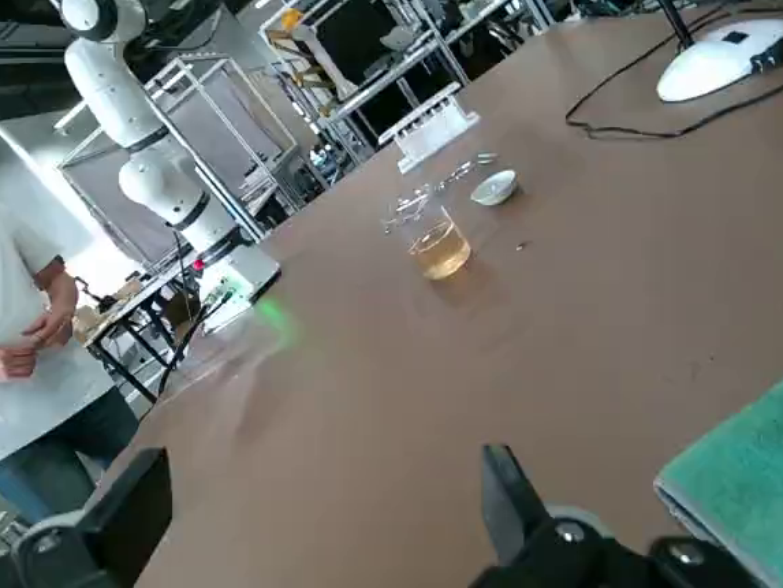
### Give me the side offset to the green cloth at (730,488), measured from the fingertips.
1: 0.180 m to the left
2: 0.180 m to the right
2

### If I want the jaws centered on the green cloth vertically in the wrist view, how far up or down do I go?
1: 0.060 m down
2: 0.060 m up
1

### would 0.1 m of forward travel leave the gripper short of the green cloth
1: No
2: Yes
1

